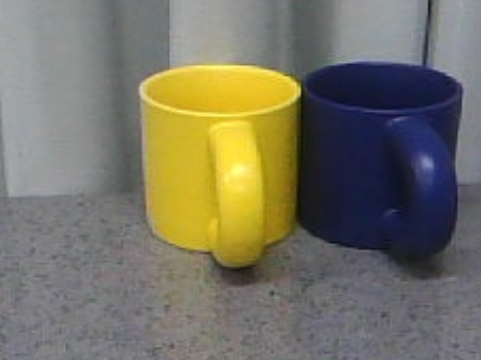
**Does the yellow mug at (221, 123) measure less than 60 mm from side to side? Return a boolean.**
false

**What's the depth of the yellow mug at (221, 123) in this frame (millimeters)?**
531 mm

